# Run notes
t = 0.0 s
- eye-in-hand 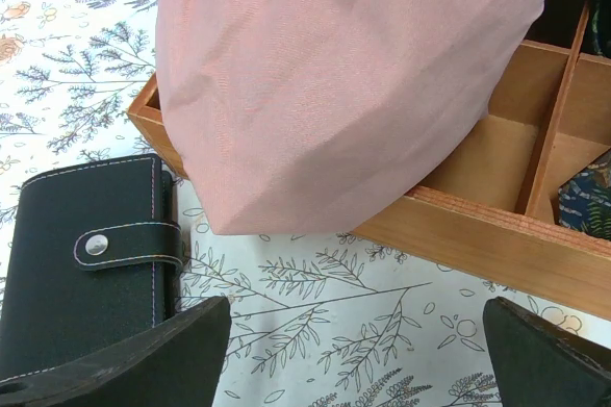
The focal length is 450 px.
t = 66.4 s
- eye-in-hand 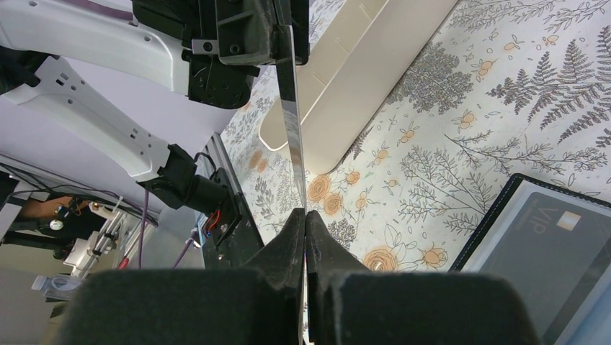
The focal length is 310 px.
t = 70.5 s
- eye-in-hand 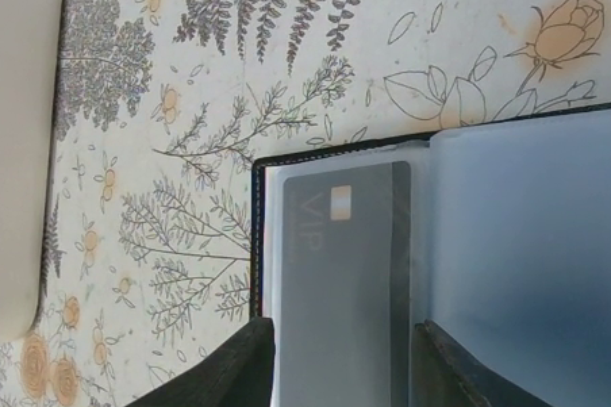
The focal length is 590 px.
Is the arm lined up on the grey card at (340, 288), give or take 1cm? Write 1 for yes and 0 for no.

0

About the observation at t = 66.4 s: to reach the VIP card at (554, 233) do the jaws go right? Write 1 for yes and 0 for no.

1

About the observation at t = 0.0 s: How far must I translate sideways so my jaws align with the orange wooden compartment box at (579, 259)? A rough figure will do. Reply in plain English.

About 8cm right.

